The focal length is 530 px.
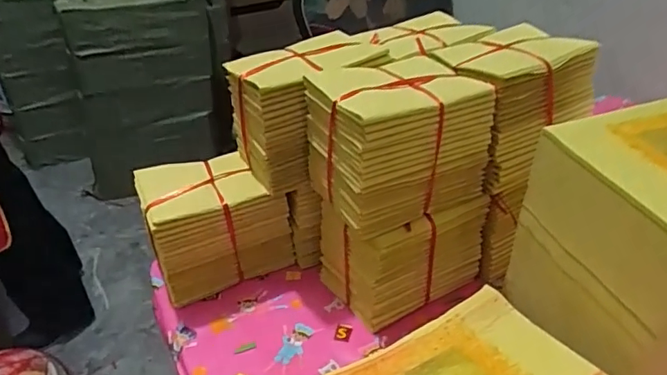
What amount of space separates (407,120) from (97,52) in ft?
6.135

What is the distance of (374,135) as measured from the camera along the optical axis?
47.4 centimetres

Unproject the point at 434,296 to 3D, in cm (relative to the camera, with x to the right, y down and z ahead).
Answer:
(12.3, 13.3, 64.0)

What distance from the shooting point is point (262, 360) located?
1.910 feet

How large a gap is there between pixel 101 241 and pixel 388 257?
1.806 meters

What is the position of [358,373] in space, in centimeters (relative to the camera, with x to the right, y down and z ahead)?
(2.1, 15.7, 44.3)

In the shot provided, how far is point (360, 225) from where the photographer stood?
534 mm

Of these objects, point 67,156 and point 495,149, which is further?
point 67,156

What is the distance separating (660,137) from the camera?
0.433 metres

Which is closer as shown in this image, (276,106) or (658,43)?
(276,106)

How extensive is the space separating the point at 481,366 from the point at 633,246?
155 millimetres

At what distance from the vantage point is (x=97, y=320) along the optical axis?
1674 millimetres

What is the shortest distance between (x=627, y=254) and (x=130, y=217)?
2.027 meters

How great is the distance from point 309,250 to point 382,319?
0.452 ft

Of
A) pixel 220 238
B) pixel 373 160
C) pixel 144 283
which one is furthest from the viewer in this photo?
pixel 144 283

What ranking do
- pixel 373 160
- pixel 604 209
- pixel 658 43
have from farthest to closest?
1. pixel 658 43
2. pixel 373 160
3. pixel 604 209

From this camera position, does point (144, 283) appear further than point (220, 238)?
Yes

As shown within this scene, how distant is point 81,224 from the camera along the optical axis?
2.207m

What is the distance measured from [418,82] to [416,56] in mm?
75

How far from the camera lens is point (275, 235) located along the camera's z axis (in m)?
0.664

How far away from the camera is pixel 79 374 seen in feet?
4.878

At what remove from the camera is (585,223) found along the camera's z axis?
16.64 inches

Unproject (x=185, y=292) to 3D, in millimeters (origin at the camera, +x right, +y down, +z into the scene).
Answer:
(-182, 129, 647)
